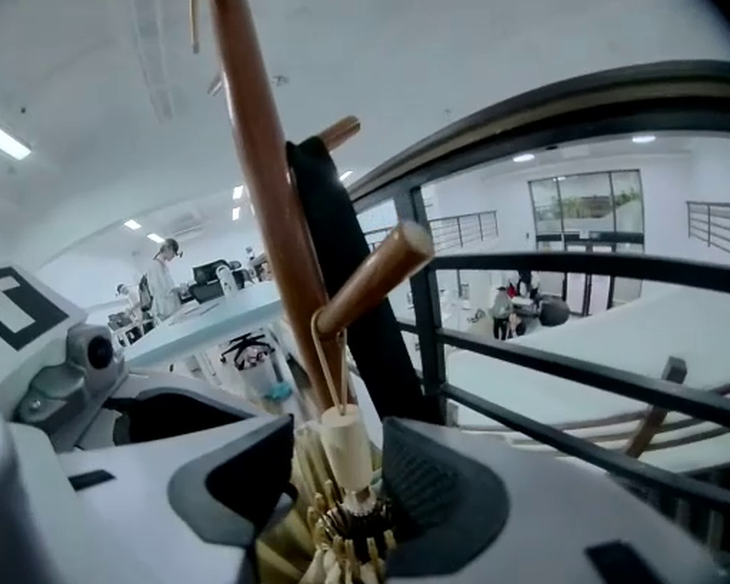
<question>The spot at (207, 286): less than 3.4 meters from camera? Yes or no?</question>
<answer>Yes</answer>
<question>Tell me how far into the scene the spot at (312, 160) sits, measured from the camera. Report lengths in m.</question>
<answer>In camera coordinates, the spot at (312, 160) has a depth of 0.125 meters.</answer>
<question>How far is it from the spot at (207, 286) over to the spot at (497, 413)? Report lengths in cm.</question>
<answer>Taking depth into account, the spot at (207, 286) and the spot at (497, 413) are 199.9 centimeters apart.</answer>
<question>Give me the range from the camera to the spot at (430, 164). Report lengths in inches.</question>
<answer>From where the picture was taken, the spot at (430, 164) is about 13.9 inches away.</answer>
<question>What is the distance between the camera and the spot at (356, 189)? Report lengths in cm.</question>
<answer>The camera sees the spot at (356, 189) at a depth of 52.8 centimeters.</answer>
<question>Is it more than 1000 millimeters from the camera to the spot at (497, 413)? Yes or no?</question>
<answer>No</answer>
